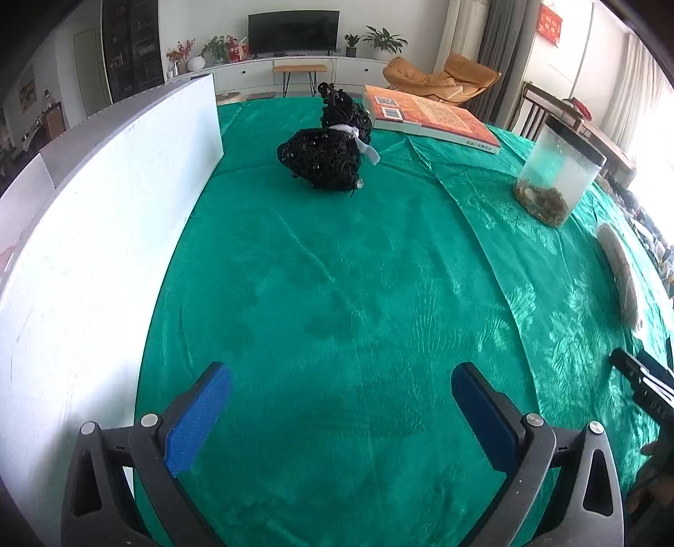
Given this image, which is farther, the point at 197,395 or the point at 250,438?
the point at 250,438

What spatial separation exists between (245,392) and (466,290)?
0.149 metres

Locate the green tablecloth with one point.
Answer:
[358,294]

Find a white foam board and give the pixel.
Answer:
(97,235)

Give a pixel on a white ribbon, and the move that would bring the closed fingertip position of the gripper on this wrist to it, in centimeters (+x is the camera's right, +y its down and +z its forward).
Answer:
(366,149), offset (2.3, -15.6, 7.1)

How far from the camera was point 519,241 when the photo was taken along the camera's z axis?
0.201 metres

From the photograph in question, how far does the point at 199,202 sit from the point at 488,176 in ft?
1.055

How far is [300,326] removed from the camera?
0.139 metres

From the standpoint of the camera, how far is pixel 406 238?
0.184 metres

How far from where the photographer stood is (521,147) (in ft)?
1.245

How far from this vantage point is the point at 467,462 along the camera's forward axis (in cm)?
10.2

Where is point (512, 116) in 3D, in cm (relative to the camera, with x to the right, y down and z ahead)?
(156.0, -157.6, 158.0)

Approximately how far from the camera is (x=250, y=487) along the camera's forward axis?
0.293ft

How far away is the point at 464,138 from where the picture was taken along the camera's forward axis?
0.298 metres

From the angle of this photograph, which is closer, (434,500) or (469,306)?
(434,500)

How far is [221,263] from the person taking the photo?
15.8 cm

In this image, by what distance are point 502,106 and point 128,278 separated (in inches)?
109.48

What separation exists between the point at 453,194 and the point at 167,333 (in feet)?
0.862

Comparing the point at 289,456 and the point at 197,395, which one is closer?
the point at 197,395

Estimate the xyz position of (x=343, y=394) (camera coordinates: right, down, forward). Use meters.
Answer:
(0.001, 0.052, 0.121)

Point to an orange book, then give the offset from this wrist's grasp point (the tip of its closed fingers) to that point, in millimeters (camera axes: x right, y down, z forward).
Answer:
(429,115), offset (132, -293, 177)
